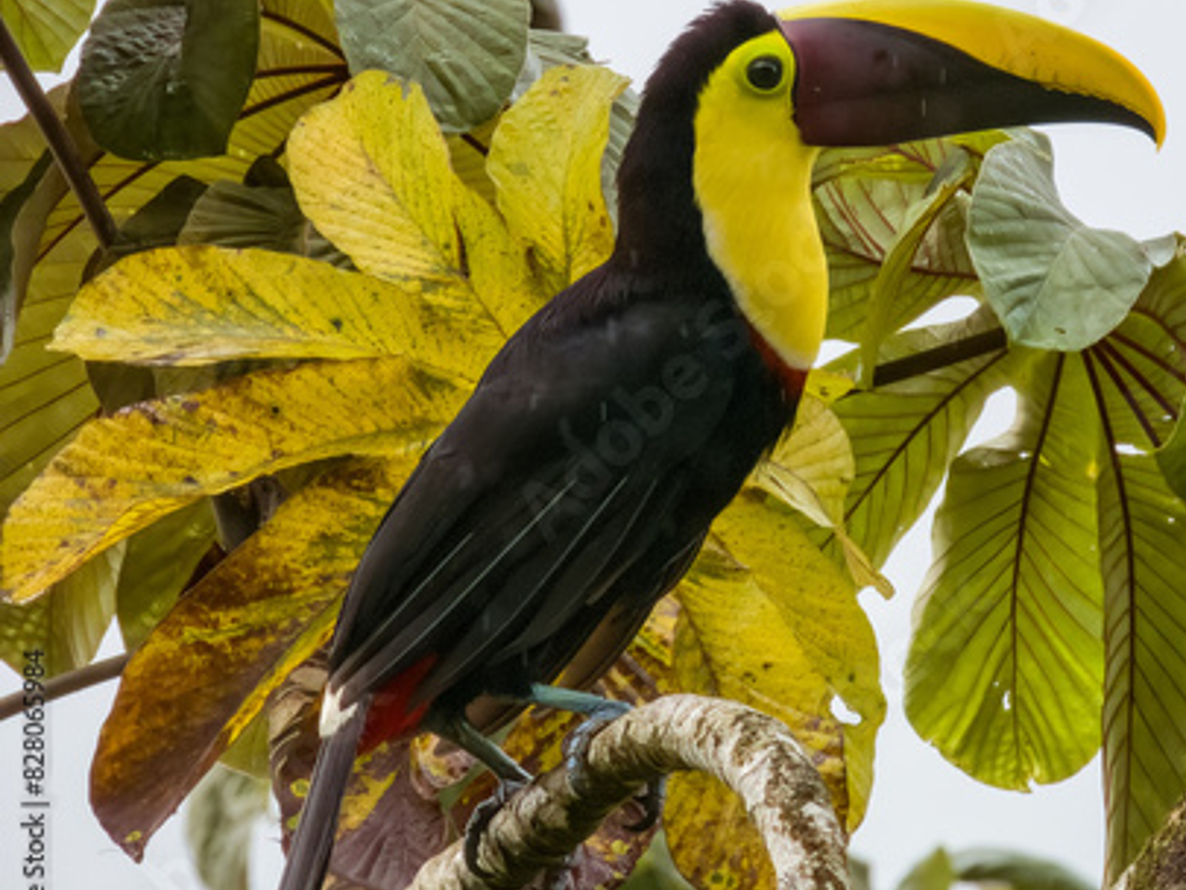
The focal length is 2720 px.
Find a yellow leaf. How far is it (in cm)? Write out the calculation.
Location: (262, 311)
Edges: (74, 305), (496, 335)
Apparent size = sqrt((496 - 74)^2 + (335 - 305)^2) = 423 px
Real size ≈ 16.8 cm
Depth = focal length * real size / apparent size = 2720 * 16.8 / 423 = 108.0 cm
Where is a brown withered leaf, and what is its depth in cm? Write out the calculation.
Location: (232, 648)
Edges: (98, 818), (376, 461)
Apparent size = sqrt((376 - 98)^2 + (818 - 461)^2) = 452 px
Real size ≈ 18.3 cm
Depth = focal length * real size / apparent size = 2720 * 18.3 / 452 = 110.1 cm
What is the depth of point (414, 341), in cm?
111.8
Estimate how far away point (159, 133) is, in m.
1.141
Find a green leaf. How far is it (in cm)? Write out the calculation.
Location: (1017, 592)
Edges: (994, 780), (1041, 358)
Apparent size = sqrt((1041 - 994)^2 + (780 - 358)^2) = 425 px
Real size ≈ 20.6 cm
Depth = focal length * real size / apparent size = 2720 * 20.6 / 425 = 131.8 cm
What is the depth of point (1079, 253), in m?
1.081
